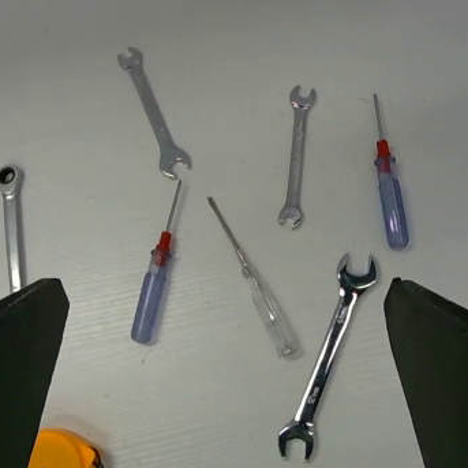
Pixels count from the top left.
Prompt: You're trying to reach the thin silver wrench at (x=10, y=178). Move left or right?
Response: Relative to the end effector, the thin silver wrench at (x=10, y=178) falls on the left.

